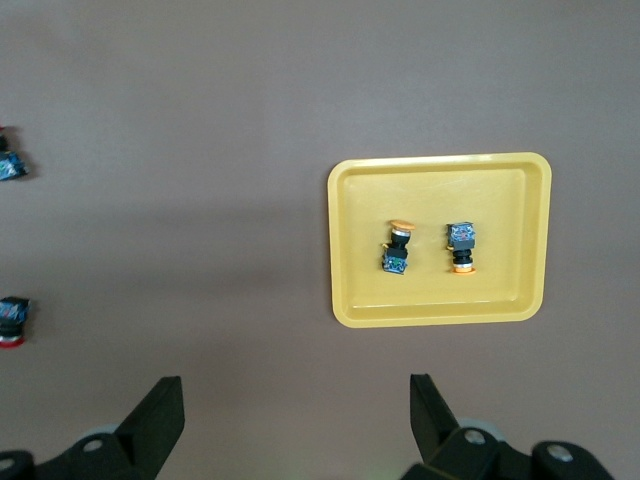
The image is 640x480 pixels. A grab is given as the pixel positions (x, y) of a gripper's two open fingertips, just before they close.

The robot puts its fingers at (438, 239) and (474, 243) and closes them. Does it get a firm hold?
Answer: Yes

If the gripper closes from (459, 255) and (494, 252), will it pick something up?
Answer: No

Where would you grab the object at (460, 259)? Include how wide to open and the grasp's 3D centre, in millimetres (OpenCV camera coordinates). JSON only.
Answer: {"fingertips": [[437, 258], [478, 248]], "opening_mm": 66, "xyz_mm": [215, 19, 612]}

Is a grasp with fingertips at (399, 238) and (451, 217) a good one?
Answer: No

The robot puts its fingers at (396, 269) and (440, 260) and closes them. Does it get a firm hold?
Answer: No

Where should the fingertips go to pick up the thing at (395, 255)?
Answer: [[379, 242], [412, 249]]

